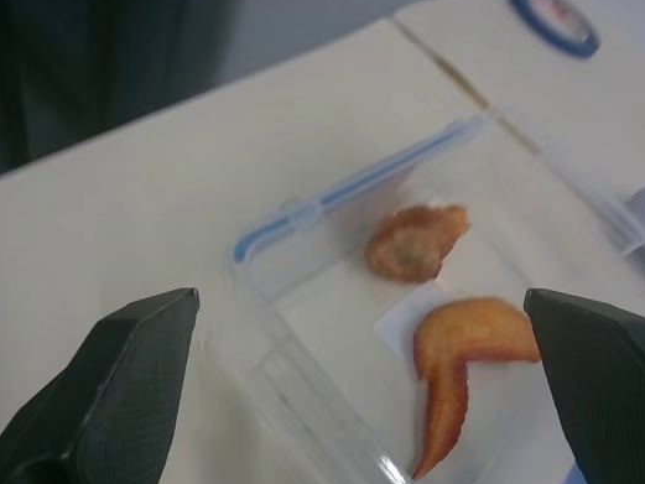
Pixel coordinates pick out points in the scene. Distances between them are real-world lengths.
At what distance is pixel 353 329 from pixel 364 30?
21.3 centimetres

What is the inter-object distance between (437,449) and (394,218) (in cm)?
10.2

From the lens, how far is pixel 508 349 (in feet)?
0.680

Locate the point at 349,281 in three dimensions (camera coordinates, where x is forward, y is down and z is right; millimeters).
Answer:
(210, 17, 12)

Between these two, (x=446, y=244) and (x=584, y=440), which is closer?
(x=584, y=440)

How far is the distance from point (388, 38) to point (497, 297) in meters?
0.189

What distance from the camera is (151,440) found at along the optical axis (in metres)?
0.075

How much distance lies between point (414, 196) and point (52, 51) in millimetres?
884

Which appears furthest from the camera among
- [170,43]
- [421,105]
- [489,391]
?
[170,43]

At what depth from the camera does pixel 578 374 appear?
80 mm

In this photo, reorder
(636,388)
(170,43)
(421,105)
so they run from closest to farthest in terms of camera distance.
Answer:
(636,388)
(421,105)
(170,43)

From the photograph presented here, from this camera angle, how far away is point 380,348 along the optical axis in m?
0.198

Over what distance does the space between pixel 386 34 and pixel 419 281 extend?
0.612ft

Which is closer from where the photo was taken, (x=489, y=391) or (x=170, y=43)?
(x=489, y=391)

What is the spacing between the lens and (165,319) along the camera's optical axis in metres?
0.082

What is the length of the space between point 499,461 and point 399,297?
77 mm

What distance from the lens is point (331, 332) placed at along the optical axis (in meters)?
0.194

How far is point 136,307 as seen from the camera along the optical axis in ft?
0.263

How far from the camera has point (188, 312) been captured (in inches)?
3.75

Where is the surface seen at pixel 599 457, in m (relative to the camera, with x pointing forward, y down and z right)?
(0.073, 0.034, 0.043)

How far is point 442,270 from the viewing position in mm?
229

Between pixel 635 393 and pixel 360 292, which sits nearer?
pixel 635 393

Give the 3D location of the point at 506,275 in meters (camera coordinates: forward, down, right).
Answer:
(0.238, 0.017, 0.091)
